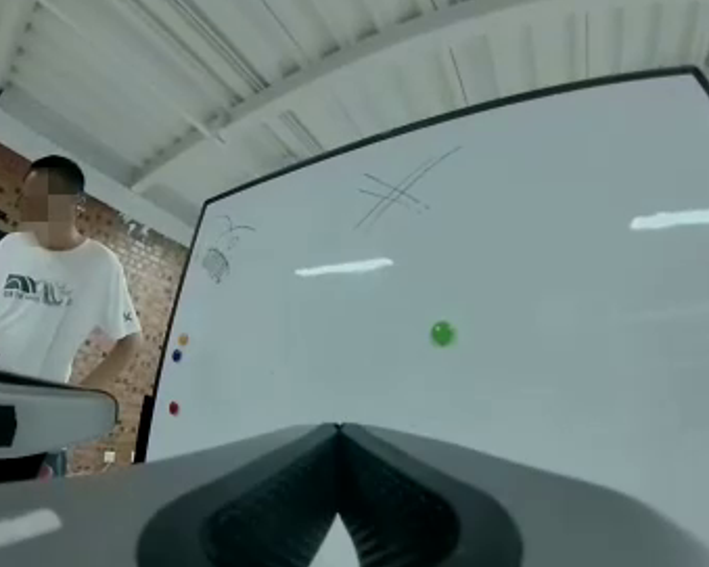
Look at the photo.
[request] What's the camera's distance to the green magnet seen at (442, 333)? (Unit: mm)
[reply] 429
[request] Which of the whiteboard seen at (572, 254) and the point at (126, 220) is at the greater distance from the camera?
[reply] point at (126, 220)
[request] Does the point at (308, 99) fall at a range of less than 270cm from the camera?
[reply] yes
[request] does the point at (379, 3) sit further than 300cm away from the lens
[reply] no
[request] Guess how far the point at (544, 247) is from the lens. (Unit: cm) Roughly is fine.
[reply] 40
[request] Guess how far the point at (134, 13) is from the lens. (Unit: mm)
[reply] 1329
